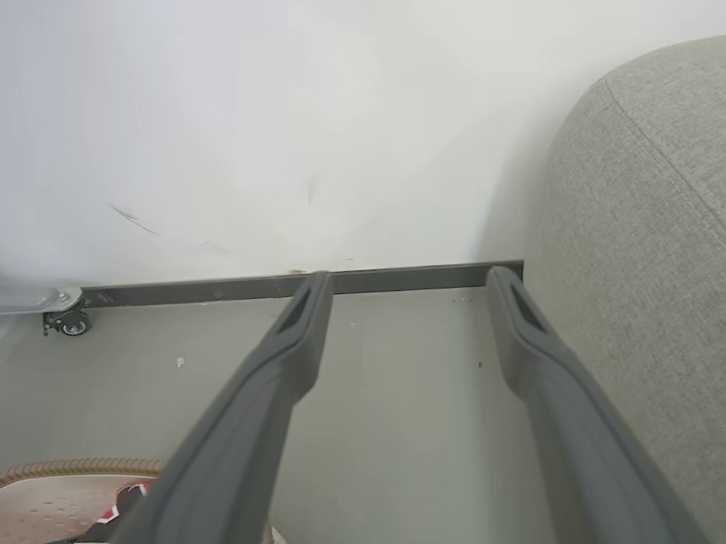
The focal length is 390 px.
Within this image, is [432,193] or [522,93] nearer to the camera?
[522,93]

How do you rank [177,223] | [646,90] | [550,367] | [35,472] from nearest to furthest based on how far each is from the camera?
[550,367], [646,90], [35,472], [177,223]

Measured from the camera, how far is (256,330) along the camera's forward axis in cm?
58.9

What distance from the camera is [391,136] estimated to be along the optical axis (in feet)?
1.321

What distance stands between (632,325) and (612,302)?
1.9 centimetres

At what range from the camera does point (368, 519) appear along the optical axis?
396 mm

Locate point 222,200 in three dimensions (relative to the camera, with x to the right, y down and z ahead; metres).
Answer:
(-0.172, -0.089, 0.498)

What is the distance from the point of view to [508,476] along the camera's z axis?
392 mm

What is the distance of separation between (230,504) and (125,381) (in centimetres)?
62.0

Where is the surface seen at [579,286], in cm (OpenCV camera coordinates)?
(13.2, 0.9, 23.1)

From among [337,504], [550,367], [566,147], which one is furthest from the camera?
[337,504]

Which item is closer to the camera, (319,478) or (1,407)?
(319,478)

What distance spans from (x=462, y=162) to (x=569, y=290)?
21.3cm

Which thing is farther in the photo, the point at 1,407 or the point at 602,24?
the point at 1,407

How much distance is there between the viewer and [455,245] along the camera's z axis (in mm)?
507

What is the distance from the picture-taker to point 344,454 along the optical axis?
445 mm

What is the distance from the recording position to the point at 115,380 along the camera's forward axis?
582 millimetres

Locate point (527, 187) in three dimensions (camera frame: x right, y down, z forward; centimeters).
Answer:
(18.4, -9.5, 42.5)

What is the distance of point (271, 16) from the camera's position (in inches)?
13.11

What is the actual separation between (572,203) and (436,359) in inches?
11.78

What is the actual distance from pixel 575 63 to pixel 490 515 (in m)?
0.425

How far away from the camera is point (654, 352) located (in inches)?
6.35

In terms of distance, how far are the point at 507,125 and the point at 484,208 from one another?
4.19 inches
